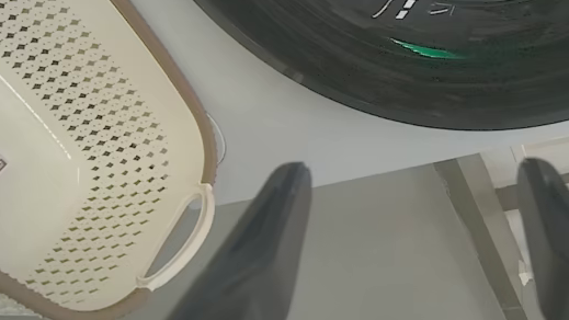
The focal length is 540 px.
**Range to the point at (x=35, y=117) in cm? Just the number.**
54.2

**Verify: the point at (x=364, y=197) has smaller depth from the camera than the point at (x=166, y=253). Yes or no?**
No.

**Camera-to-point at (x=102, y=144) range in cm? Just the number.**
56.0

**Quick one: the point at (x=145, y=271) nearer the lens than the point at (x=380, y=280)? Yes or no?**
Yes.

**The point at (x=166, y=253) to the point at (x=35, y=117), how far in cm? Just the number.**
17.7

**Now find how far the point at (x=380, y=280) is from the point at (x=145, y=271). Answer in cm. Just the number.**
70.9

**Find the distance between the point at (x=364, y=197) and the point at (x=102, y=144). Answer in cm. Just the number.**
64.5

